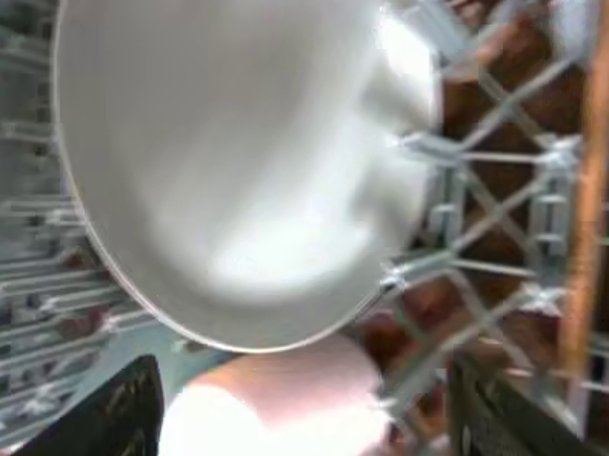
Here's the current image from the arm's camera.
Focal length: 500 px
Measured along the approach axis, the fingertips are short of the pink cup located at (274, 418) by 6.6 centimeters.
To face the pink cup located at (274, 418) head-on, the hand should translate 1.2 centimeters left and 8.8 centimeters down.
